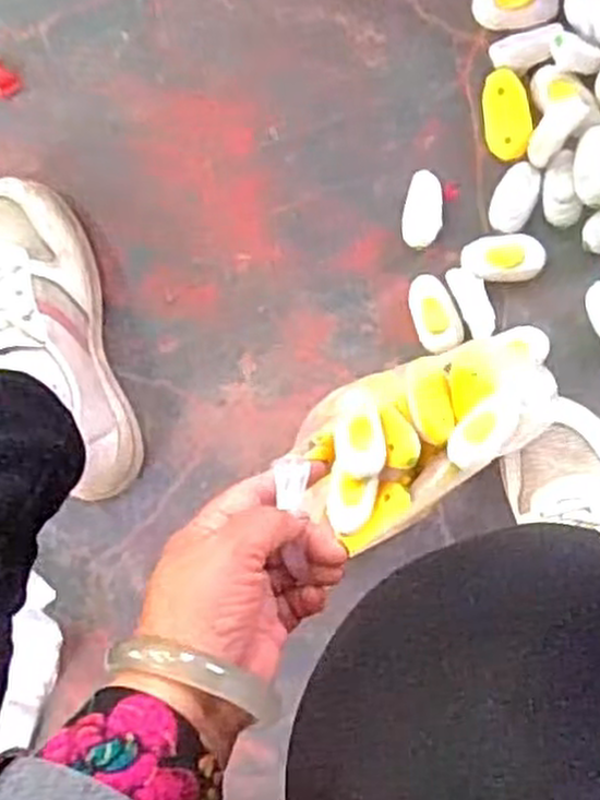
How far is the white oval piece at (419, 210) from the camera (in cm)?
62.4
